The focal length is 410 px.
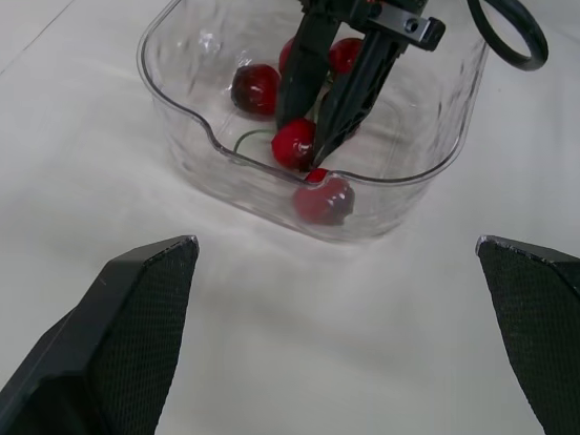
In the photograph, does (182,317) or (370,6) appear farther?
(370,6)

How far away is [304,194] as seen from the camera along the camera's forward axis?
0.196 meters

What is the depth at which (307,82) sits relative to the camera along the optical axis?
0.751ft

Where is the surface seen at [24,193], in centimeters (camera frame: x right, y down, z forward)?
(-14.3, -1.3, 22.5)

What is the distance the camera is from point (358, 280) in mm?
218

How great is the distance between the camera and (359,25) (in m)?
0.183

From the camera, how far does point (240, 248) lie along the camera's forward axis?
222mm

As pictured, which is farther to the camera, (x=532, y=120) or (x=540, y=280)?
(x=532, y=120)

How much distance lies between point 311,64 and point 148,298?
0.184m

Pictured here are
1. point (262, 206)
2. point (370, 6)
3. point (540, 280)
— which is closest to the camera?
point (540, 280)

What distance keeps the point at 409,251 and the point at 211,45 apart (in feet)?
0.554

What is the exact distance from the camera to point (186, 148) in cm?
22.2

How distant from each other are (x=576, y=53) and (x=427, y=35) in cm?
24.6

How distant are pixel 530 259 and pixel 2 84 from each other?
30.3 cm

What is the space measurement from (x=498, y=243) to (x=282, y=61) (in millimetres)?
192

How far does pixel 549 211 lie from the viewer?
25.1 centimetres

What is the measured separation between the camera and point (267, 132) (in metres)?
0.258

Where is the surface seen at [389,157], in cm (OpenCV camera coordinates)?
(6.3, -3.8, 26.0)

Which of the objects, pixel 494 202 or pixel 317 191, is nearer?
pixel 317 191

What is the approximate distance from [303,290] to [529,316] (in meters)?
0.141

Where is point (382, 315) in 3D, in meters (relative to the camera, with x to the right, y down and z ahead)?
(0.048, 0.050, 0.209)

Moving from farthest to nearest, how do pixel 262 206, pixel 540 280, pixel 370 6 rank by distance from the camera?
1. pixel 262 206
2. pixel 370 6
3. pixel 540 280

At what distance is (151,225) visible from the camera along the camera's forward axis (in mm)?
224
